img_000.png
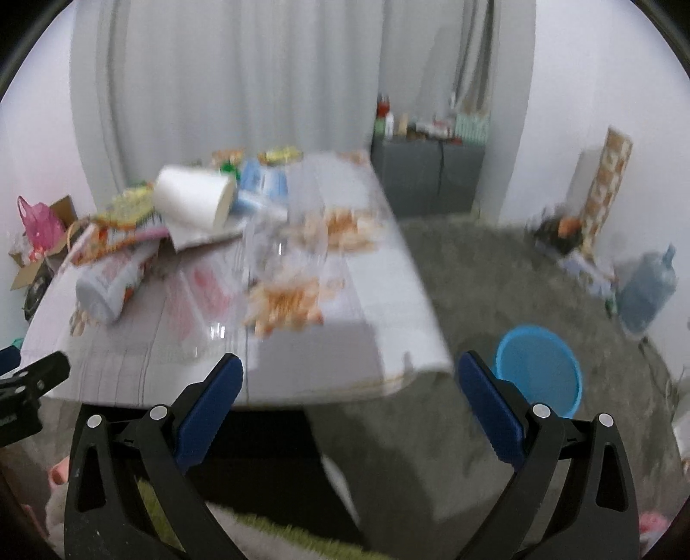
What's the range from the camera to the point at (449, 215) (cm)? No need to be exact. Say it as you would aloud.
one hundred thirty centimetres
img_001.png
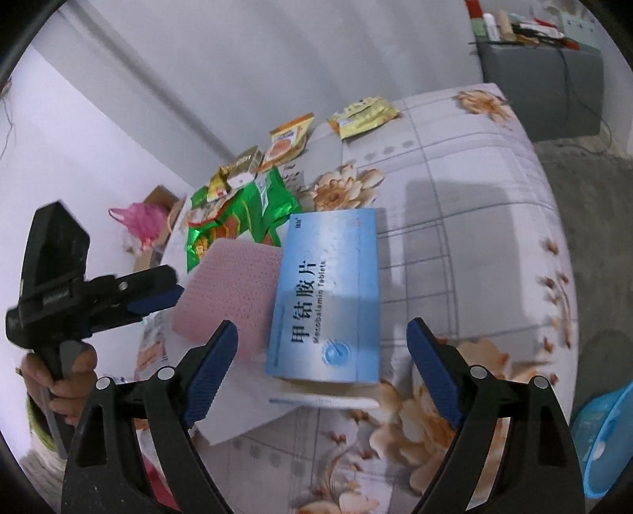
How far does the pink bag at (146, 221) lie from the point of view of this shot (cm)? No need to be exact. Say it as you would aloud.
one hundred four centimetres
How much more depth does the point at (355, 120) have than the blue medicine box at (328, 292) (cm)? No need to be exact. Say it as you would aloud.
twelve centimetres
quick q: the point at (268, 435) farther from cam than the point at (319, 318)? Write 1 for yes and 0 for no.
1
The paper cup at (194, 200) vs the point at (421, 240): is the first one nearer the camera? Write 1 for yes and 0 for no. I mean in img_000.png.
1
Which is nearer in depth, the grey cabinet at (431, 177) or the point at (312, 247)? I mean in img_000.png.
the point at (312, 247)
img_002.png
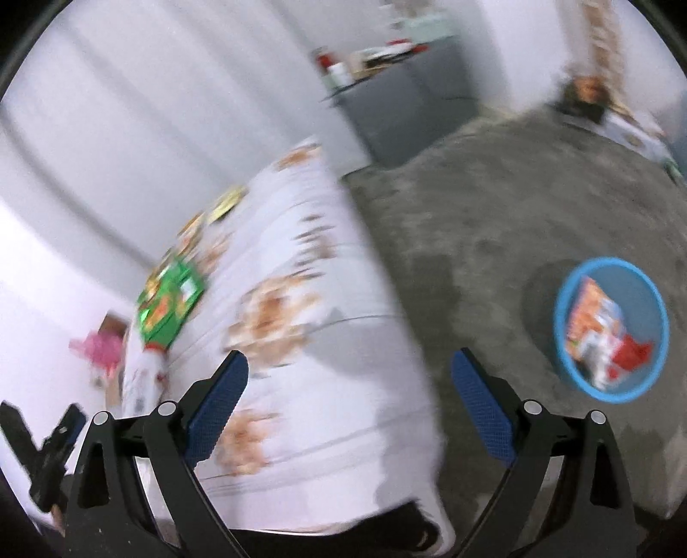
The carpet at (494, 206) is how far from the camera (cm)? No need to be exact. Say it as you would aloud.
seventy-one centimetres
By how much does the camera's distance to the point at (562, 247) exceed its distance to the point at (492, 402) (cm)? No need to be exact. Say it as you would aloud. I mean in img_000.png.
eighty-eight centimetres
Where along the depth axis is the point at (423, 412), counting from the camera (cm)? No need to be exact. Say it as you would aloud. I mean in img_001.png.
twelve centimetres
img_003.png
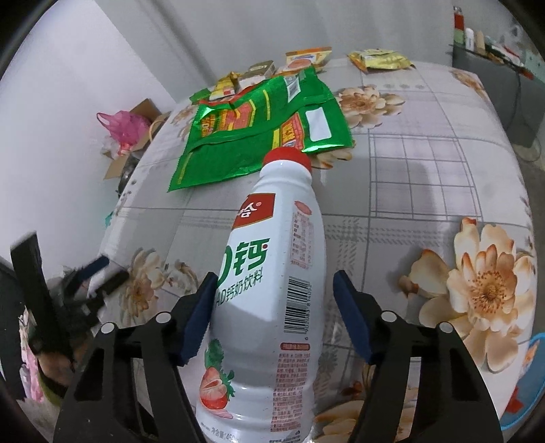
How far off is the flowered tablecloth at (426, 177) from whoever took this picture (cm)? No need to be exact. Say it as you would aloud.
fourteen centimetres
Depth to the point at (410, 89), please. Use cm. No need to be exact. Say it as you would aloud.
twenty centimetres
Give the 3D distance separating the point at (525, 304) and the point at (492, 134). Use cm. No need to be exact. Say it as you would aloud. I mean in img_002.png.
seventy-five centimetres
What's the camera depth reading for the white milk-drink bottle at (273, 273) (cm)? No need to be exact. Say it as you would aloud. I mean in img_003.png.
nine centimetres
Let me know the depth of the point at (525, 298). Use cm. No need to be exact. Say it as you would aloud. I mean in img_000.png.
eighty-nine centimetres
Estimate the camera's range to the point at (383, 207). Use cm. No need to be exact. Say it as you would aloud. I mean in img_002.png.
ninety-five centimetres
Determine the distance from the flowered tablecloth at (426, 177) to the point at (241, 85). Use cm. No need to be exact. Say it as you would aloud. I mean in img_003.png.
thirty-five centimetres
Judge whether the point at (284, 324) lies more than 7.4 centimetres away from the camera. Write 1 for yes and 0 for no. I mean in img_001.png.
1
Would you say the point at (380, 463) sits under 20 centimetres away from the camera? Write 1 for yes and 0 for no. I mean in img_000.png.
0
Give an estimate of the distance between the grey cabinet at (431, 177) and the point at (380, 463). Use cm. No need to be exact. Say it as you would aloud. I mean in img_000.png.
one hundred thirteen centimetres
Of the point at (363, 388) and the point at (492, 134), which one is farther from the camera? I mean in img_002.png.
the point at (492, 134)
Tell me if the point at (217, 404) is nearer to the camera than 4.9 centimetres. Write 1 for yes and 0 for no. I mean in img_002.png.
0
